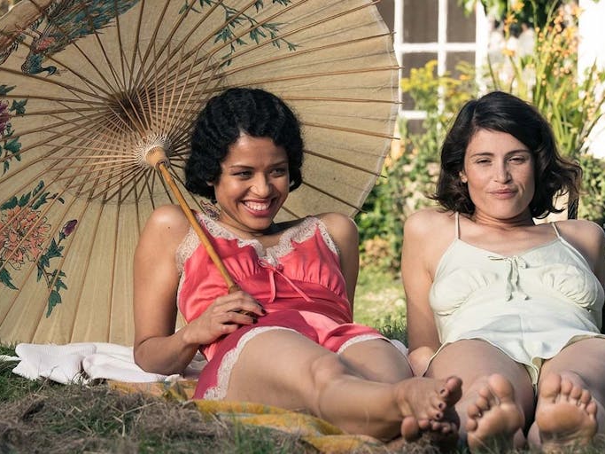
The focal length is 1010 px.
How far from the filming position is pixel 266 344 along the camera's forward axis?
2940 millimetres

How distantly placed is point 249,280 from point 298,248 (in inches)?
9.5

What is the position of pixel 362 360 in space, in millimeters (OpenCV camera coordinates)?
(177, 393, 2979)

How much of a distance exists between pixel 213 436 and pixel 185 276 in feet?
2.89

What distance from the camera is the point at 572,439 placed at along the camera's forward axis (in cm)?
260

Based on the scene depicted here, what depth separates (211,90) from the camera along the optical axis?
147 inches

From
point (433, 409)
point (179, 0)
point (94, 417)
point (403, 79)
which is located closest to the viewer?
point (433, 409)

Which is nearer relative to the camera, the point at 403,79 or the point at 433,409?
the point at 433,409

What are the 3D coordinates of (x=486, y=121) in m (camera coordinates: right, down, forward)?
(0.63, -0.36, 3.49)

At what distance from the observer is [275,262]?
137 inches

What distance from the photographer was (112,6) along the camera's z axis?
334 cm

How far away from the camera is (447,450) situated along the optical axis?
2516mm

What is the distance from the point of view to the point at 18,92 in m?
3.38

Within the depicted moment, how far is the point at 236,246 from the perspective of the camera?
349 cm

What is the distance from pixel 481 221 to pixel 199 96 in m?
1.11

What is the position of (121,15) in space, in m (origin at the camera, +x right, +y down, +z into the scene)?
(-0.61, -0.71, 3.41)

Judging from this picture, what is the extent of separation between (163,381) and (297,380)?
0.78 meters

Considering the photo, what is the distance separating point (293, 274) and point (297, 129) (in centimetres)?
51

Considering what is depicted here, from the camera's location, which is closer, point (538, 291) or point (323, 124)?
point (538, 291)

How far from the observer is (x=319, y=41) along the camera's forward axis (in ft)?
12.3

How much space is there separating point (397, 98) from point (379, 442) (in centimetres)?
172

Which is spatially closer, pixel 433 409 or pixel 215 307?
pixel 433 409

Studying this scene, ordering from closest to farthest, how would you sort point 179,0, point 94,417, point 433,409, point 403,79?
1. point 433,409
2. point 94,417
3. point 179,0
4. point 403,79
